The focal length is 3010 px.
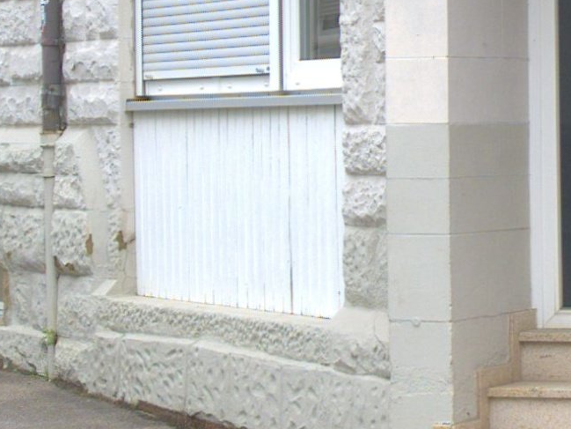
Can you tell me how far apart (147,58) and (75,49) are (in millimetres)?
663

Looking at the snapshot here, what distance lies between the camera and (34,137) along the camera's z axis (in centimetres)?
1507

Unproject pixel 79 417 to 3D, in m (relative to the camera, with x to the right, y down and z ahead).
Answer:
(-0.92, 0.90, 13.47)

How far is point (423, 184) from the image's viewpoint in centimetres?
1057

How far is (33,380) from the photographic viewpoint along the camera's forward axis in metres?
14.8

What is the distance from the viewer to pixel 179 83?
13475 mm

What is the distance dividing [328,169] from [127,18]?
203 centimetres

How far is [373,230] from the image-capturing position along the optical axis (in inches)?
451

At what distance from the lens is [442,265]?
34.5ft

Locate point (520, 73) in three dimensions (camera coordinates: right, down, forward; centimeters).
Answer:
(84, -50, 1078)

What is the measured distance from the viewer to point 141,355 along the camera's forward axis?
44.1ft

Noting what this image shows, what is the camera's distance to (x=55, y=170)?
47.2 feet

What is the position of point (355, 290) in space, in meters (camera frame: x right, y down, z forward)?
(0.27, 0.29, 11.83)

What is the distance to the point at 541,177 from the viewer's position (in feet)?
35.7
